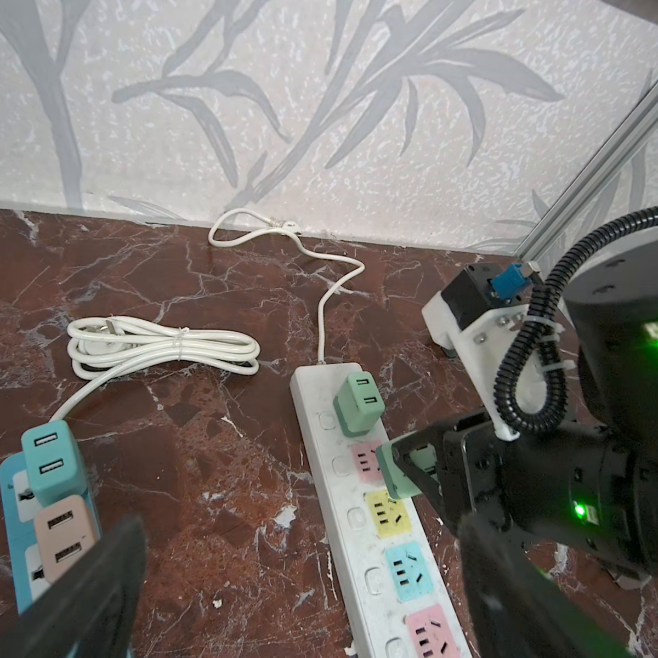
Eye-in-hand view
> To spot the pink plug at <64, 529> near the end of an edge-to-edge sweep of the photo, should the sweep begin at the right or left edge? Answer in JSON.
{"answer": "right"}
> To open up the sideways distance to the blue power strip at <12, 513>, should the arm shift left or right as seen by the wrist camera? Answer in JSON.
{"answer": "right"}
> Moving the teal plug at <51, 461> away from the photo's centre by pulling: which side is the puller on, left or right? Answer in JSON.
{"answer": "left"}
